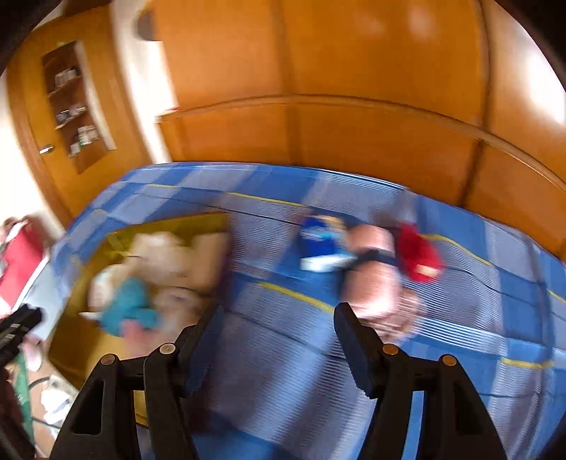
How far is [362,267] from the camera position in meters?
0.217

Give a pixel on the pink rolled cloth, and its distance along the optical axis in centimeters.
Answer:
(375, 269), 20.5 centimeters

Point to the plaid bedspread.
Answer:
(495,318)

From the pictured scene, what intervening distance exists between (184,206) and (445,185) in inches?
21.09

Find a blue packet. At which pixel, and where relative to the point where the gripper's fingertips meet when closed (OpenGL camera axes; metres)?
(320, 248), offset (0.048, 0.035, -0.119)

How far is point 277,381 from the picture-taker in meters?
0.176

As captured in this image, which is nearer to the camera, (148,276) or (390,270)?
(390,270)

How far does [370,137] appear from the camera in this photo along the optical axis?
1.143ft

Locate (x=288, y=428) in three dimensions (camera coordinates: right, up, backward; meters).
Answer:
(0.009, -0.160, -0.143)

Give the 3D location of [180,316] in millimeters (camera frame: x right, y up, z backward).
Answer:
(-91, -65, -182)

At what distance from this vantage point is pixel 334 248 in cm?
24.6

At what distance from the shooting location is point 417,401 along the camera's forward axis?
13.5 centimetres

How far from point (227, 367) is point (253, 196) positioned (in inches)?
11.72

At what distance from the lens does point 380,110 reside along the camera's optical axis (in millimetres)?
301

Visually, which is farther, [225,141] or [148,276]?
[225,141]

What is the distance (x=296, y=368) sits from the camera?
184 mm

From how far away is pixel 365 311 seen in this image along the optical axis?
18.7cm

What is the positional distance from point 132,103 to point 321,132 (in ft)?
5.920

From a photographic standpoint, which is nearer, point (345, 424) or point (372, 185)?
point (345, 424)

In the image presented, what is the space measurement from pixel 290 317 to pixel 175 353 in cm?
16.5
